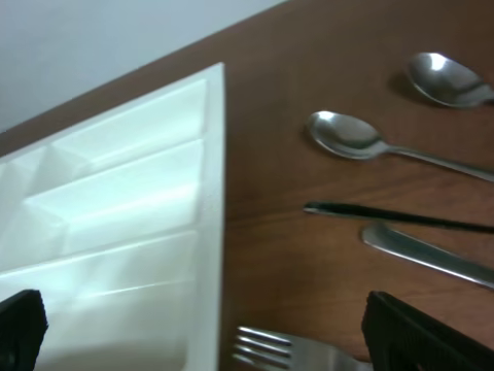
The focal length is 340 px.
is the metal fork on the gripper's right side
Answer yes or no.
Answer: yes
Along the gripper's pointing direction, how far is the fingertip plane from the metal fork, in centimetres? Tell me briefly.
Answer: About 7.7 centimetres.
In its own camera frame, must the tool tip rise or drop to point straight at the metal fork? Tell me briefly.
Answer: Down from the camera's view.
